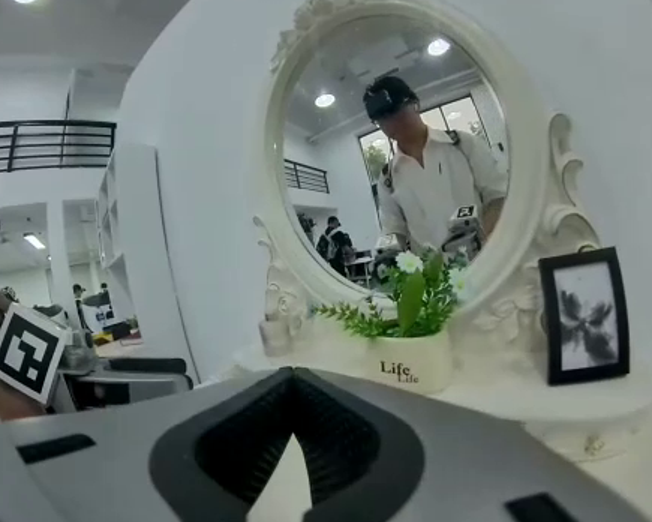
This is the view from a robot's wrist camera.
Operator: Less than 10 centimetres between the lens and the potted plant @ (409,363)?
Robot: no
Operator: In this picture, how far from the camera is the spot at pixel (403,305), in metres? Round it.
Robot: 0.29 metres
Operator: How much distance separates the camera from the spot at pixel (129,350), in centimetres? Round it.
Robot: 88 centimetres
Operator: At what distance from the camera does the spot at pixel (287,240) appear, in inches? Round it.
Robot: 20 inches
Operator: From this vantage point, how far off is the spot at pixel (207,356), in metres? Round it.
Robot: 1.01 metres
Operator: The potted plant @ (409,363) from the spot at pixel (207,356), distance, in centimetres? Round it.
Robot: 108 centimetres
